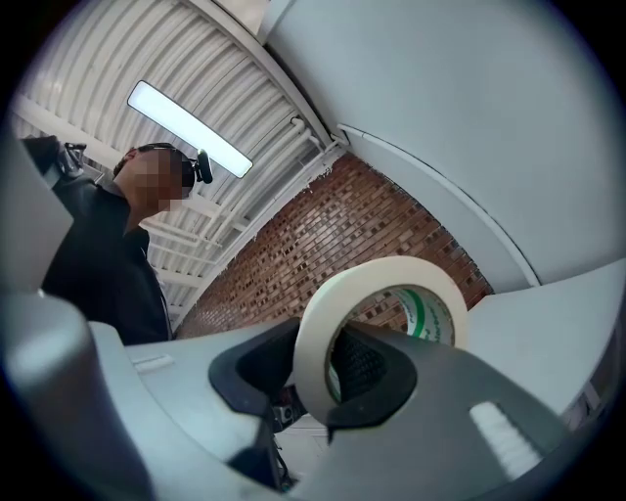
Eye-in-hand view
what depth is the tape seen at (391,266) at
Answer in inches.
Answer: approx. 3.3 inches
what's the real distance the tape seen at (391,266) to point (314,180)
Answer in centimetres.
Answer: approx. 162.7 centimetres
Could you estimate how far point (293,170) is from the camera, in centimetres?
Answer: approx. 184.2 centimetres
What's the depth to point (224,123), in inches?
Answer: approx. 42.3 inches
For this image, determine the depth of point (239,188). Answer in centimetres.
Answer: approx. 140.1 centimetres
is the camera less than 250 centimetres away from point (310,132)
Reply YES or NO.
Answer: YES
